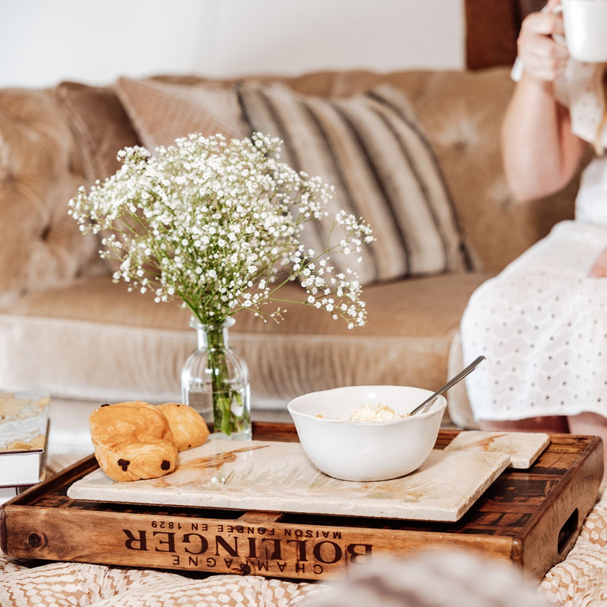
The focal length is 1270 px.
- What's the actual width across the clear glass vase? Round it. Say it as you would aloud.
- seven centimetres
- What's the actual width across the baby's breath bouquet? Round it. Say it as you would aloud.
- twenty-nine centimetres
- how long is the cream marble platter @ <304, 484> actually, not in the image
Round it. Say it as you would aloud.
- thirty-six centimetres
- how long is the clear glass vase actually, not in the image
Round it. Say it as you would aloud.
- thirteen centimetres
